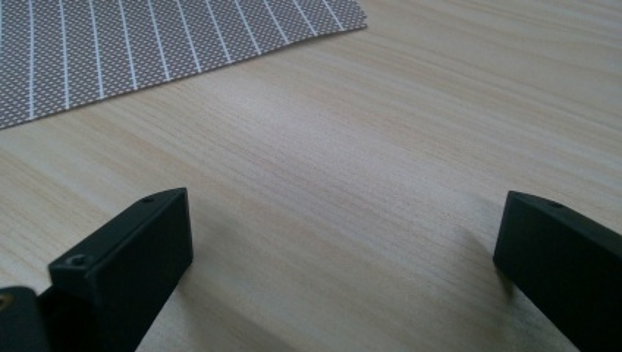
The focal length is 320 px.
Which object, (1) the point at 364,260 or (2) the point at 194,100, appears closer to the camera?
(1) the point at 364,260

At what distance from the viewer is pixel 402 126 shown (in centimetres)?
12.0

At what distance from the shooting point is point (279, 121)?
12.1 cm

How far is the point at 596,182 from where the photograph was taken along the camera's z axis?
0.110m

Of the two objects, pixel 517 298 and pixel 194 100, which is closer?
pixel 517 298

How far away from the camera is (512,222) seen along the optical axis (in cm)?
7.7

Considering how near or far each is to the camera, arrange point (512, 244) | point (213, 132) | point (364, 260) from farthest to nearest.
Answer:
point (213, 132) → point (364, 260) → point (512, 244)

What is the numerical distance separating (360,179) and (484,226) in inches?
1.69

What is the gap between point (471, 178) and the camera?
4.36 inches

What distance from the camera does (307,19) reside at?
146 millimetres

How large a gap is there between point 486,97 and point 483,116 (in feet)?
0.033

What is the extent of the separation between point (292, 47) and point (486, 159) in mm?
90

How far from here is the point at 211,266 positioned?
9.7 centimetres

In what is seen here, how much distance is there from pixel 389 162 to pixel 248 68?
70mm

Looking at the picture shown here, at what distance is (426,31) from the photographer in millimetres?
144

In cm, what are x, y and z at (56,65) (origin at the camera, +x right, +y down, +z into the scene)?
(-10.6, -4.6, 13.3)

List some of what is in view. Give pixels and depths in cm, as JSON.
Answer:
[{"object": "mat", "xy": [147, 44], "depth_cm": 13.9}]

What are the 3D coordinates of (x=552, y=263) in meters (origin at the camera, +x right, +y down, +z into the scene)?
(0.052, 0.019, 0.068)
